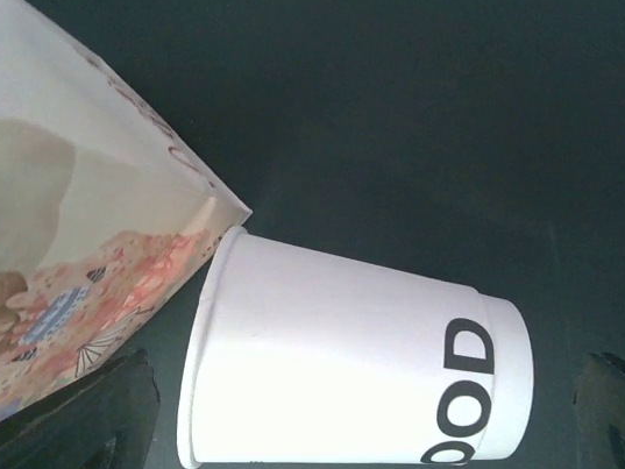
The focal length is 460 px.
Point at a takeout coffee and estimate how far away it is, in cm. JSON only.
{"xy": [335, 371], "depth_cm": 12.0}
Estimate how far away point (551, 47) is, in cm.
22.4
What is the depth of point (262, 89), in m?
0.23
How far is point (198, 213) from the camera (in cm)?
15.7
